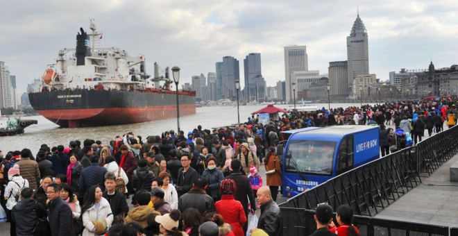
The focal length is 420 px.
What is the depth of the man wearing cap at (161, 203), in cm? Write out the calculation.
Endpoints: (153, 188), (164, 213)
Real size ≈ 40.0 cm
Size in the image = √((164 - 153)² + (213 - 188)²) = 27 px
Depth = focal length · real size / size in the image = 420 · 40.0 / 27 = 622.2 cm
